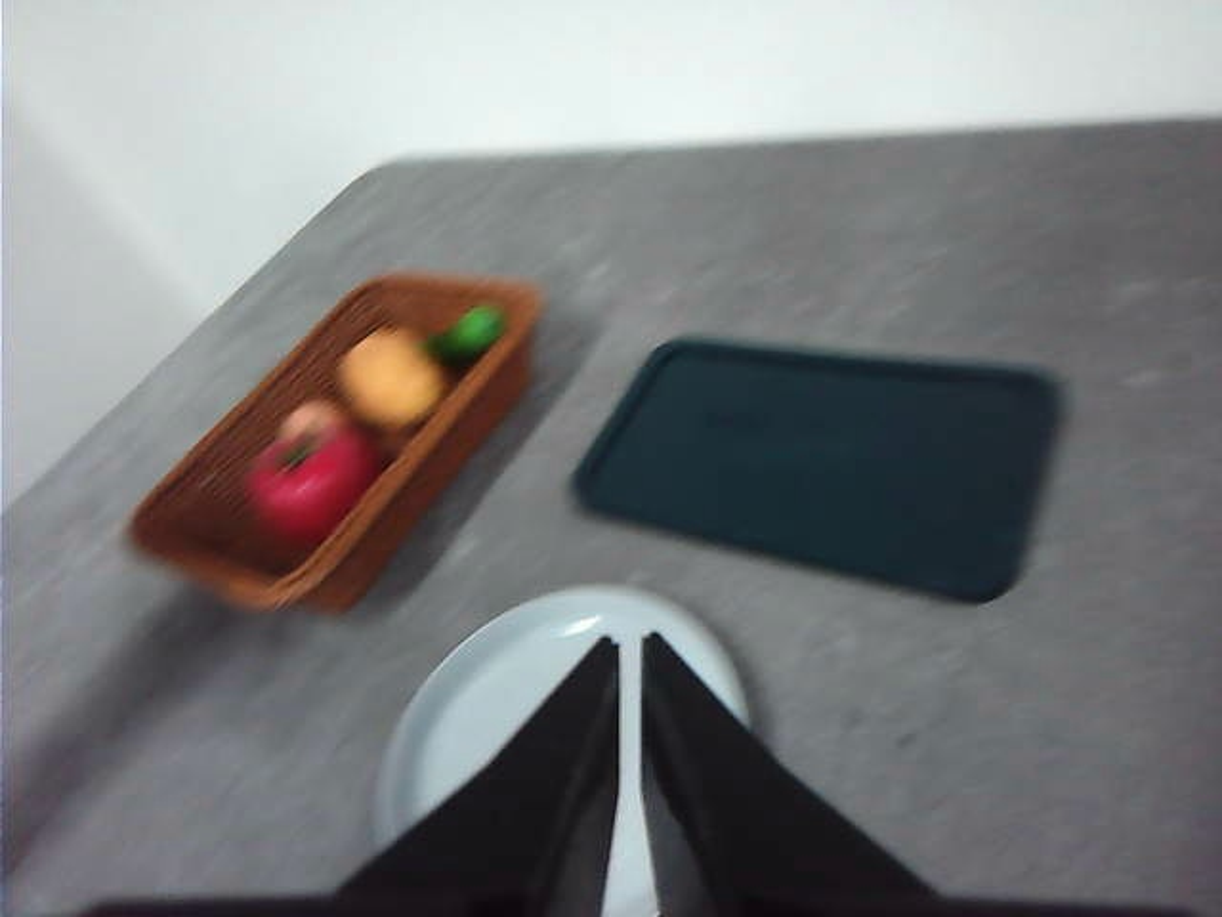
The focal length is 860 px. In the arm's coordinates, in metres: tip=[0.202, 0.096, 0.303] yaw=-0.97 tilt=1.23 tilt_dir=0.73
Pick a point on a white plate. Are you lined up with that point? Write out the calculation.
White plate: pixel (476, 700)
Where the gripper would land, going straight down: below the picture
Offset right in the picture ≈ -0.180 m
Offset up in the picture ≈ 0.185 m
Picture right, in the arm's axes = (cos(yaw), sin(yaw)) = (cos(-0.97), sin(-0.97)) = (0.565, -0.825)
Picture up, in the arm's axes = (-sin(yaw), cos(yaw)) = (0.825, 0.565)
Move = offset right * picture right + offset up * picture up = -0.180 * (0.565, -0.825) + 0.185 * (0.825, 0.565) = (0.051, 0.253) m
Target = tip + move = (0.202, 0.096) + (0.051, 0.253) = (0.253, 0.349) m
Distance to move = sqrt(0.051^2 + 0.253^2) = 0.258 m
Lined up (within 0.02 m)? 0.258 >= 0.02, so no
